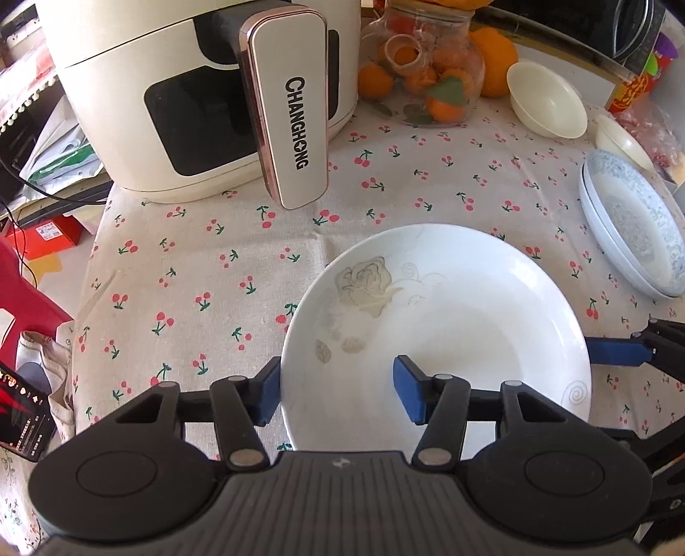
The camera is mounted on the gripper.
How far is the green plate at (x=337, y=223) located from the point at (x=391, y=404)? I'd need a view that shows the green plate, and this one doesn't.
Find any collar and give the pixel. I don't see the collar anywhere in the frame.
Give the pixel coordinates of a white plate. (x=450, y=325)
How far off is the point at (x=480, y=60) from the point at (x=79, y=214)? Best guess: 74.9cm.
